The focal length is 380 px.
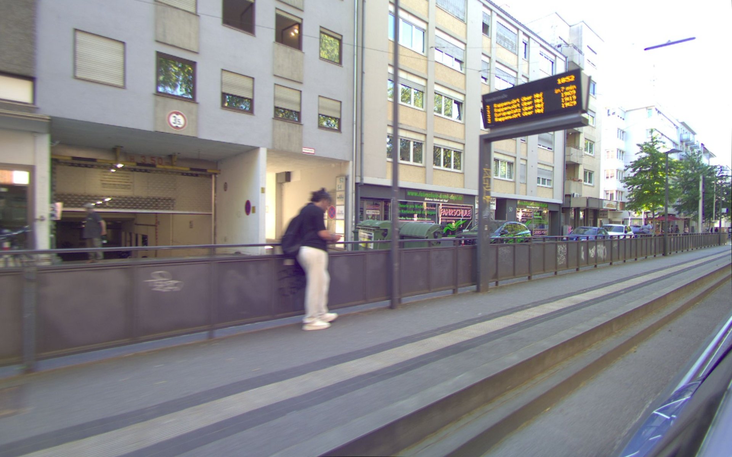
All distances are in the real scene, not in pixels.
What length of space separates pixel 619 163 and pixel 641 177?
727 inches

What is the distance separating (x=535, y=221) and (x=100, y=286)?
2893 cm

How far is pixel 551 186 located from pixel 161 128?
27.7 meters

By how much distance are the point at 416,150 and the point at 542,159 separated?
13.3 m

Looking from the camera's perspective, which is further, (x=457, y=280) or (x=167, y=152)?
(x=167, y=152)

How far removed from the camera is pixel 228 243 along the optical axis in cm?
404

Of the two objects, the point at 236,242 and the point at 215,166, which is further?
the point at 215,166

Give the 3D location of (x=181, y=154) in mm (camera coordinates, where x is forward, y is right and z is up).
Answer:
(15905, -7551, 2844)

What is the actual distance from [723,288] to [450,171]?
13449 mm

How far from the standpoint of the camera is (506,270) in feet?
25.6

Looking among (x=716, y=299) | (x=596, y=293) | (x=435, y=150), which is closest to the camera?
(x=596, y=293)

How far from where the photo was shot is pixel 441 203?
80.6 ft

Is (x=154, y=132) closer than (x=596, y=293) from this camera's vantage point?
No

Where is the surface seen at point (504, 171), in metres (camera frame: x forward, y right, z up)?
(25.40, 9.66, 3.39)

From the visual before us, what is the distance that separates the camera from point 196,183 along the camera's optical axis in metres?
19.7

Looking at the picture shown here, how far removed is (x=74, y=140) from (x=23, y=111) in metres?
4.08

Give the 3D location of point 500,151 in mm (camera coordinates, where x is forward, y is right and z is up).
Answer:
(24630, 9071, 4593)

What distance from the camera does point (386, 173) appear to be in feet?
59.0

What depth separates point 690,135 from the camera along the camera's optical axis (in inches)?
2332

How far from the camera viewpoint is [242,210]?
49.6 ft

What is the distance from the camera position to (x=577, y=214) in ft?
110

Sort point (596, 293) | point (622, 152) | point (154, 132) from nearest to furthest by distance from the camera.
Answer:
point (596, 293), point (154, 132), point (622, 152)

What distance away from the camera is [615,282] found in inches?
304
